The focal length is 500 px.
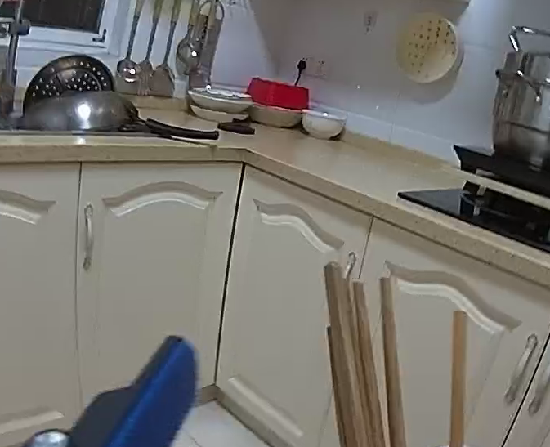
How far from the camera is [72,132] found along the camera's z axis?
1022 mm

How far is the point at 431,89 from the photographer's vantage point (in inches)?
58.24

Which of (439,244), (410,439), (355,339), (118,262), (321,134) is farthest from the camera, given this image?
(321,134)

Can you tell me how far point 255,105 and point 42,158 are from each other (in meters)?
0.92

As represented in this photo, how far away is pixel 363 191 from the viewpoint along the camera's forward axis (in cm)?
100.1

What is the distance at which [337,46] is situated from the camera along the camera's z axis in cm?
172.8

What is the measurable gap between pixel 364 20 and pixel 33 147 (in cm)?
121.6

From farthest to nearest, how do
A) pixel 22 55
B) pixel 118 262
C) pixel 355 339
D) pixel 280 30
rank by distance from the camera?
1. pixel 280 30
2. pixel 22 55
3. pixel 118 262
4. pixel 355 339

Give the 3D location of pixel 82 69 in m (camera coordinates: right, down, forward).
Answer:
(-0.520, -0.390, 1.218)

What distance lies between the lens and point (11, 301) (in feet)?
3.08

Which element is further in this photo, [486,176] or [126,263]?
[126,263]

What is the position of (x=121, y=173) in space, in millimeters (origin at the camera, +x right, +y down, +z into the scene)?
(-329, -101, 1034)

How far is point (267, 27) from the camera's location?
1.84 meters

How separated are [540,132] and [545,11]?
53.7 centimetres

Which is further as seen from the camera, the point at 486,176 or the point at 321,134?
the point at 321,134

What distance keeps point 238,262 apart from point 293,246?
210mm

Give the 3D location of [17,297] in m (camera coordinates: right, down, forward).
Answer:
(-0.545, 0.155, 0.948)

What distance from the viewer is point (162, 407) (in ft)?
0.34

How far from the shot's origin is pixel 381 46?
62.72 inches

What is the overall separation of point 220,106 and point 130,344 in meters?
0.80

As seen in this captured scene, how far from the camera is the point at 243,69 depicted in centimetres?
184.3

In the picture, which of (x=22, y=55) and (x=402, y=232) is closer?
(x=402, y=232)

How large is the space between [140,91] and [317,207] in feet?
2.73
